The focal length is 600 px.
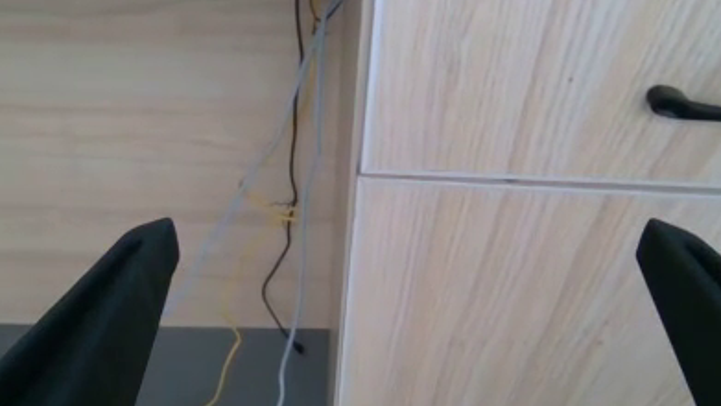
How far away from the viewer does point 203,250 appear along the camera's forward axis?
113.2cm

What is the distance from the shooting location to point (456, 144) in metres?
0.36

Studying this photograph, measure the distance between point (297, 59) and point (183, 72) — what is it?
0.16m

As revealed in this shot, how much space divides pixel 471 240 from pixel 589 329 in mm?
148

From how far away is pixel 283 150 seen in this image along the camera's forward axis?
987mm

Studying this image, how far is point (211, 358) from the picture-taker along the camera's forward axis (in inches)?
47.86

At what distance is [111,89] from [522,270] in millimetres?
710

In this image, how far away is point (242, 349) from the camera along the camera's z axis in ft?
4.05

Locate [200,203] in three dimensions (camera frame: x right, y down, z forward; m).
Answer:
(-0.269, 0.007, 1.061)

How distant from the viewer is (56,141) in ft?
3.22

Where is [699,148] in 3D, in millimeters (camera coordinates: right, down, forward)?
(199, -31, 367)

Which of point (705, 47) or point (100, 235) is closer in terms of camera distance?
point (705, 47)

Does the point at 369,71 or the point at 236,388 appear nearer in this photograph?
the point at 369,71

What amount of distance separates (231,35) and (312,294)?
53.4cm

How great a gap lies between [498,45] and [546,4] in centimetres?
2.9

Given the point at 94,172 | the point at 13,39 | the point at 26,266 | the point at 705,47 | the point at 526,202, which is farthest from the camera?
the point at 26,266

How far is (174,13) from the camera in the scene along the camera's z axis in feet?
2.79

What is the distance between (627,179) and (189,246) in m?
0.89

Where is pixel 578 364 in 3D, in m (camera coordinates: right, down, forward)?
(0.186, 0.139, 0.518)

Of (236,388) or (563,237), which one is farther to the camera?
(236,388)

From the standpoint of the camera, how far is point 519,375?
0.53 meters

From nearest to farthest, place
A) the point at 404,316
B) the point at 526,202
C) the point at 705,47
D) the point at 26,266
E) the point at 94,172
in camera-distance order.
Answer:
the point at 705,47 → the point at 526,202 → the point at 404,316 → the point at 94,172 → the point at 26,266

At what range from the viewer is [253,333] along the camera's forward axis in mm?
1261
